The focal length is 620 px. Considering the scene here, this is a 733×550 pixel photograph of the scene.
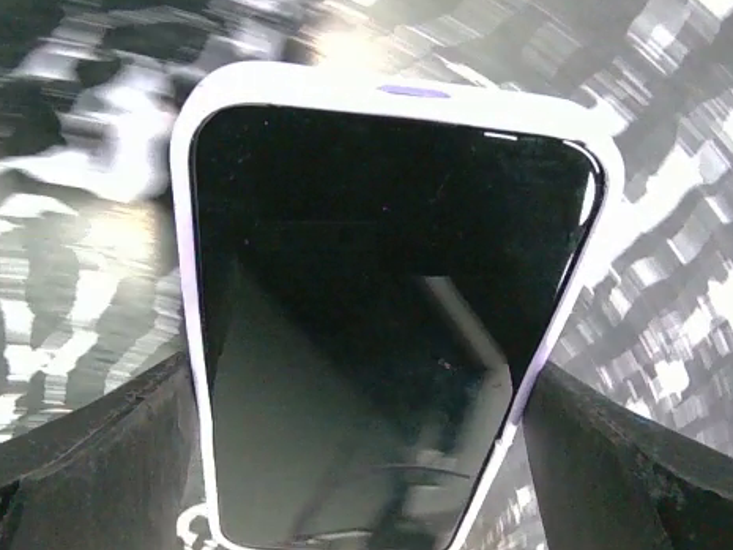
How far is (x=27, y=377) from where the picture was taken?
191mm

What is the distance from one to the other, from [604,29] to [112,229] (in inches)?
6.44

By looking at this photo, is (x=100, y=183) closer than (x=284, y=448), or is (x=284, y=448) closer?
(x=284, y=448)

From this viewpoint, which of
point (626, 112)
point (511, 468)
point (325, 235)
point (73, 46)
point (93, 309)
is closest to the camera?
point (325, 235)

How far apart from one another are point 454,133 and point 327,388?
63mm

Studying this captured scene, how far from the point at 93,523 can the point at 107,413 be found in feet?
0.07

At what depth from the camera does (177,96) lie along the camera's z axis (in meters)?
0.16

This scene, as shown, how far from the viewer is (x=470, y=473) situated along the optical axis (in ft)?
0.48

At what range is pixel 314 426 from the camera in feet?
0.45

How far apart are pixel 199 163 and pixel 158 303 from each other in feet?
0.36

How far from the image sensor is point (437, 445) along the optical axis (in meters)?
0.14

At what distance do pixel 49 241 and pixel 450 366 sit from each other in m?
0.12

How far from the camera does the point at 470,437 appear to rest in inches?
5.52

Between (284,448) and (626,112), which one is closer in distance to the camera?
(284,448)

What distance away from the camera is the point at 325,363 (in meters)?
0.13

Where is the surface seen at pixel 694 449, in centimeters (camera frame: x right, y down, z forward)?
(4.7, 2.5, 8.7)

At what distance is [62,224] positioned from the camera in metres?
0.17

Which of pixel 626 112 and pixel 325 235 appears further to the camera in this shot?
pixel 626 112

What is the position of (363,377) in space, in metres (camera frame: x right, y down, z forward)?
(-0.001, 0.021, 0.129)

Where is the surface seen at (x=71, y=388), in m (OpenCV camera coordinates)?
(-0.096, 0.037, 0.199)

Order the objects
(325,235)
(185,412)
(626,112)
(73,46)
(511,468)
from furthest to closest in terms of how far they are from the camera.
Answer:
1. (511,468)
2. (626,112)
3. (73,46)
4. (185,412)
5. (325,235)

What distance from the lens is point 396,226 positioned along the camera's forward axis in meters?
0.10

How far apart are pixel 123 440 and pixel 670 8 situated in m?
0.21
